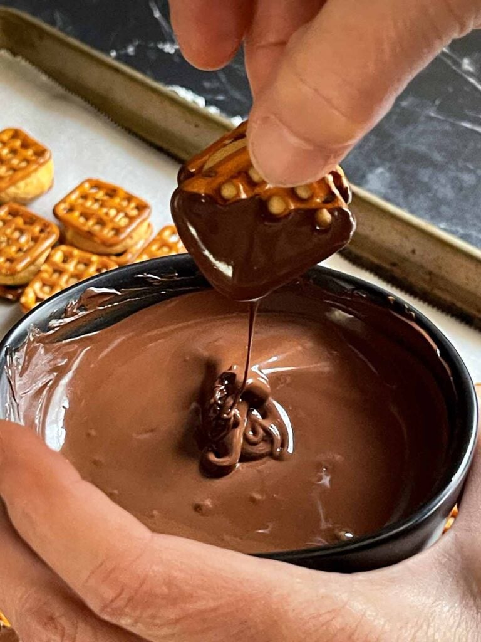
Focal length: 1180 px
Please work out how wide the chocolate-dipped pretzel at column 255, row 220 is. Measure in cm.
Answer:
About 3.7 centimetres
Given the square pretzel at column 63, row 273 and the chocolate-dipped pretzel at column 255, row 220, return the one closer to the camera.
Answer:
The chocolate-dipped pretzel
